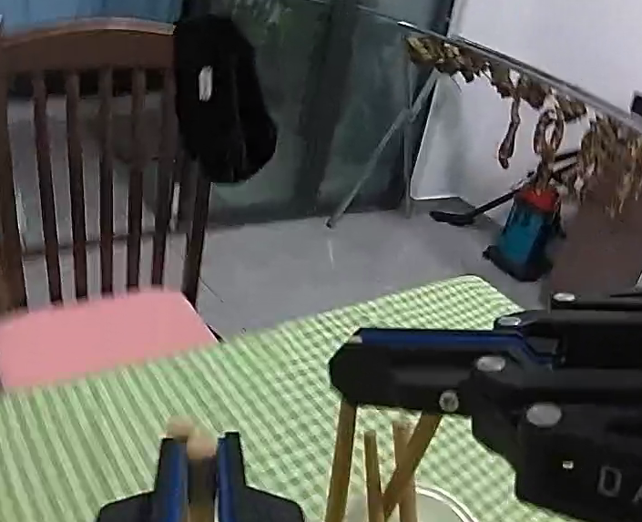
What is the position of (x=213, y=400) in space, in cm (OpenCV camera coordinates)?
(-9.0, 11.8, 45.9)

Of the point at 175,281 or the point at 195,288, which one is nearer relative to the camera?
the point at 195,288

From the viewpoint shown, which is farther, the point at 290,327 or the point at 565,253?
the point at 565,253

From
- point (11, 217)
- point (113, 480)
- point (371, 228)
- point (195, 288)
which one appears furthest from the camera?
point (371, 228)

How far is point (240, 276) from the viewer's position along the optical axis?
2.001 metres

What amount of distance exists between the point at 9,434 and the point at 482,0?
8.780ft

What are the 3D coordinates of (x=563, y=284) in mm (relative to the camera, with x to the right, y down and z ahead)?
(1070, 79, 2292)

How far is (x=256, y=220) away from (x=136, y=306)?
1.472 metres

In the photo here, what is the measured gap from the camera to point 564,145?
2.008m

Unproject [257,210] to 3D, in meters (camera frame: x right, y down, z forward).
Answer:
(-0.269, -0.215, 2.387)

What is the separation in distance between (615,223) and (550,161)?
498 millimetres

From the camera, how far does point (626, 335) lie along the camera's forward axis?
6.28 inches

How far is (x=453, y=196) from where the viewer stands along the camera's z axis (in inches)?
118.82

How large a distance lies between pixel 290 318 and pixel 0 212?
1.179 metres

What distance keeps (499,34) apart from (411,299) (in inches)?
91.16

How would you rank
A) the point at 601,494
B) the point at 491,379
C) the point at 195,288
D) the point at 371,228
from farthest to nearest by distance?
1. the point at 371,228
2. the point at 195,288
3. the point at 491,379
4. the point at 601,494

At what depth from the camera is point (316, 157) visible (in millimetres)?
2430

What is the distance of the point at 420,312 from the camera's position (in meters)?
0.661

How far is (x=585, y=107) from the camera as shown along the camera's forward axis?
1877 millimetres

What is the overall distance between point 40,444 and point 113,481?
0.218 feet

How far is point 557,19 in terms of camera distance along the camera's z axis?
229.8 centimetres

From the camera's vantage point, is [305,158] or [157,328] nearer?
[157,328]

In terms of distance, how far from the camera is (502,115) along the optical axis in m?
2.669
